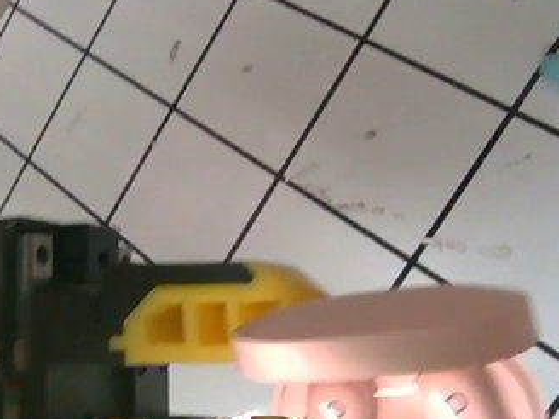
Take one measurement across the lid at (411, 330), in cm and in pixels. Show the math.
Physical size: about 5.6 cm
Opposite edges: (236, 351), (532, 316)
Apparent size = sqrt((532 - 236)^2 + (351 - 316)^2) = 298 px
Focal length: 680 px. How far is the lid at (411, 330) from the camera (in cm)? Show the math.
Depth = focal length * physical size / apparent size = 680 * 5.6 / 298 = 12.8 cm
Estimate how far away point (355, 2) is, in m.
0.427
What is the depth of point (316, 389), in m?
0.153
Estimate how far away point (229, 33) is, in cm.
47.1
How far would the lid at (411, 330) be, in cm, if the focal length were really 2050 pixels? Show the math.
Depth = focal length * physical size / apparent size = 2050 * 5.6 / 298 = 38.5 cm
